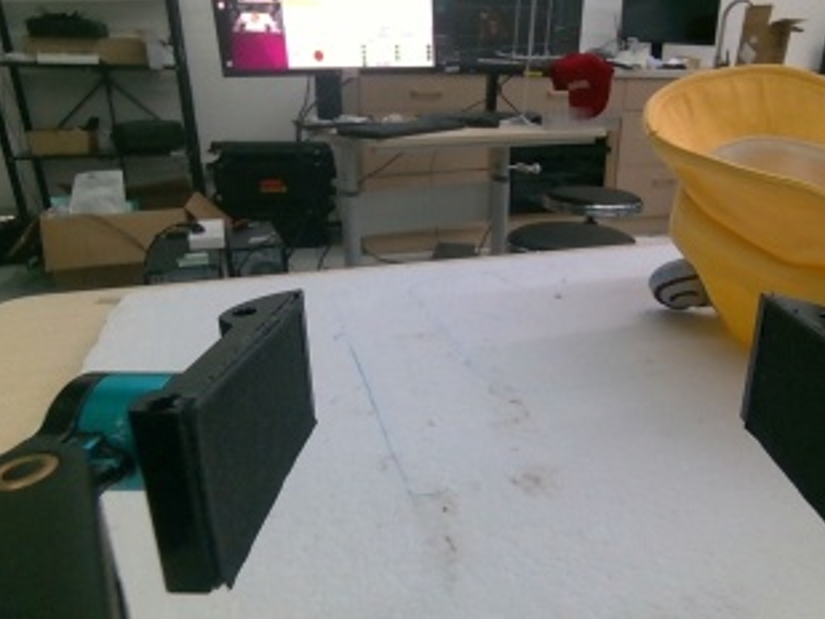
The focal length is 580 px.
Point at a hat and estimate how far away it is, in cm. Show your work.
Pixel: (580, 70)
Opposite edges: (563, 59), (604, 101)
Size in the image = √((604 − 563)² + (101 − 59)²) = 59 px
Actual size ≈ 17.7 cm
Distance = focal length × actual size / size in the image = 580 × 17.7 / 59 = 174.0 cm
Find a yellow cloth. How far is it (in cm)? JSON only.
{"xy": [772, 236], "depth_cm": 25.1}
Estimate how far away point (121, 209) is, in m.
2.266
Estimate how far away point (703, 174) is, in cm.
25.2
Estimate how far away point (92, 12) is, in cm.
254.2
